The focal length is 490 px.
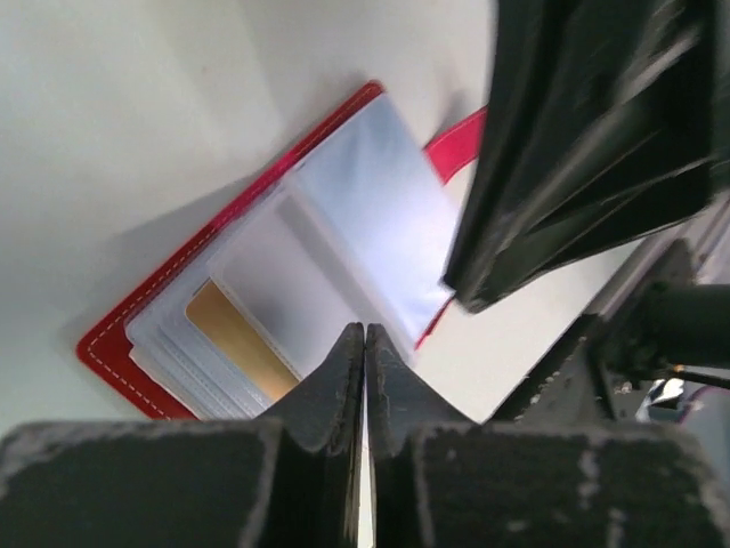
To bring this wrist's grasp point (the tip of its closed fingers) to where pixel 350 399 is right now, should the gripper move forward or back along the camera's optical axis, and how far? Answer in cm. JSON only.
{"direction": "back", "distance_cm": 6.0}

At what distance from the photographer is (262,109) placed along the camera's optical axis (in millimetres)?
184

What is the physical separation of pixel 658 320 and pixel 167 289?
1.157 feet

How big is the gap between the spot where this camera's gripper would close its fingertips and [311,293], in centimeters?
3.3

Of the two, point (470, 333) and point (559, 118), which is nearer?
point (559, 118)

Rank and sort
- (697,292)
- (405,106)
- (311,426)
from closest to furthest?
(311,426) → (405,106) → (697,292)

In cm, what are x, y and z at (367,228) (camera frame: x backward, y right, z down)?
(-20.1, 0.1, -1.8)

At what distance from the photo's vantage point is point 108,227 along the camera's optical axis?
149mm

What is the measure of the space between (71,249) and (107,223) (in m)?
0.01

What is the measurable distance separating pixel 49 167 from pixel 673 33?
0.16 meters

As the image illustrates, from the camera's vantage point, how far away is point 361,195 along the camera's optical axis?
0.653 ft

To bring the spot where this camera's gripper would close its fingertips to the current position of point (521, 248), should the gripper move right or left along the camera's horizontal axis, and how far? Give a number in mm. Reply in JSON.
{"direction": "right", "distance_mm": 46}

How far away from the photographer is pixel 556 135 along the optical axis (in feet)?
0.39

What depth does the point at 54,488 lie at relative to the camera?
31 mm

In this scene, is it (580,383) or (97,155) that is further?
(580,383)

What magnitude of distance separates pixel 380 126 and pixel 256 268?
0.09 metres

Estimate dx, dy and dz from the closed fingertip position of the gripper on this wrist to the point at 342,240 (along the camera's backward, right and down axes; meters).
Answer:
(-0.043, -0.009, -0.031)

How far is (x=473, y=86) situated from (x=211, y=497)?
27.0cm

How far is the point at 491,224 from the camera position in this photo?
0.461 ft

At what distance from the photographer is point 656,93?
11.8cm

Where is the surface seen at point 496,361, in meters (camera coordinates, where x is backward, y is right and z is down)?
(-0.268, 0.072, 0.048)

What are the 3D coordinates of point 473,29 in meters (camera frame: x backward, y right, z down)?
(-0.263, 0.059, -0.132)

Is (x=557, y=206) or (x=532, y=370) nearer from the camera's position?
(x=557, y=206)

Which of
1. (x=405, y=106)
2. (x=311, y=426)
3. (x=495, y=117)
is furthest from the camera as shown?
(x=405, y=106)

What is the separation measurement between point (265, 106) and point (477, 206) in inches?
3.60

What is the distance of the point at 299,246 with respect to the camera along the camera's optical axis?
0.17 meters

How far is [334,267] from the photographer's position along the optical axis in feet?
0.60
